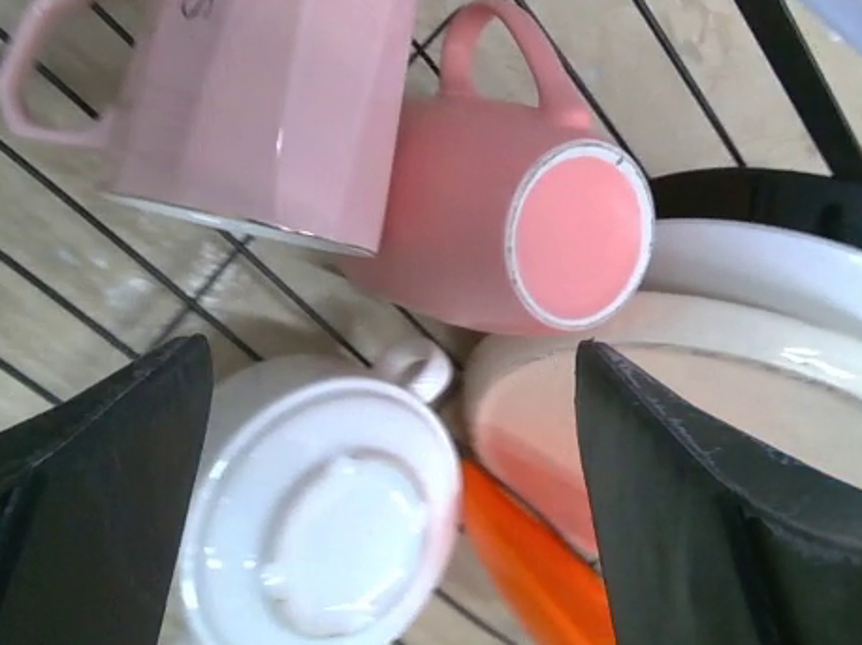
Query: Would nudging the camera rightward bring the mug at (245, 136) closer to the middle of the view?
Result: No.
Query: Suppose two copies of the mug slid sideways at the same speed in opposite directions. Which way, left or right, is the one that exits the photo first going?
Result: Left.
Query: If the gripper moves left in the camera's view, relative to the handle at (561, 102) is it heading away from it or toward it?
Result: Away from it.
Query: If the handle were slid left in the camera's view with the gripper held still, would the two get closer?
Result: Yes.
